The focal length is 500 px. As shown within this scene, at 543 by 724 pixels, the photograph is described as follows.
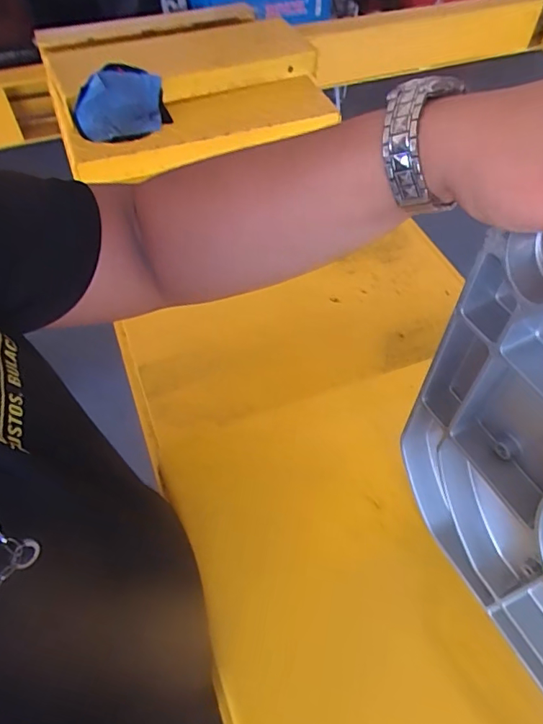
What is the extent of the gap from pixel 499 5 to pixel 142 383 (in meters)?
1.533

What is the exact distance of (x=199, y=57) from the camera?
36.55 inches

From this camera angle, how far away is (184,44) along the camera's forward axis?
0.943 metres

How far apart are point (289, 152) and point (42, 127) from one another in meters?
1.145

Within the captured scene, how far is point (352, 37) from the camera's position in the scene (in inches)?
50.76

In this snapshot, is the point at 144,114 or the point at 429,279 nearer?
the point at 429,279

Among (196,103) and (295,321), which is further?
(196,103)

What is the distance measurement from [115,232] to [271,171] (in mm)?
130

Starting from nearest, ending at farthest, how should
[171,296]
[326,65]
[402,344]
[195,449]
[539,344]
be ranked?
1. [539,344]
2. [171,296]
3. [195,449]
4. [402,344]
5. [326,65]

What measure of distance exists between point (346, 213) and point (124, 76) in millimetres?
756

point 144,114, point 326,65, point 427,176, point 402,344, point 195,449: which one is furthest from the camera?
point 326,65

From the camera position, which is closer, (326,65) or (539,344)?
(539,344)

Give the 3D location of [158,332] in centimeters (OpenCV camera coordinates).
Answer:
(-15.7, -4.1, 68.6)

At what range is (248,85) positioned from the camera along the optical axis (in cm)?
93.7

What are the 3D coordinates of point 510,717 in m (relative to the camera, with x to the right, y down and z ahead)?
(0.193, 0.287, 0.400)

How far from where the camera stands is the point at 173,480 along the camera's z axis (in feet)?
1.727

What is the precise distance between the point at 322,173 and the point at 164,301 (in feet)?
0.571

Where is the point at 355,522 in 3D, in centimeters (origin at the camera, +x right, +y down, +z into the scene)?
(8.3, 15.9, 48.9)

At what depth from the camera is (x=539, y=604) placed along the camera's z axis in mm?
397

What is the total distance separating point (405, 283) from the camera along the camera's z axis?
74.2 cm

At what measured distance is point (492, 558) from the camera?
422 mm

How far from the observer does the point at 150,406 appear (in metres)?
0.621

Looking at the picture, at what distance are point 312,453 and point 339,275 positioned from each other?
328 millimetres
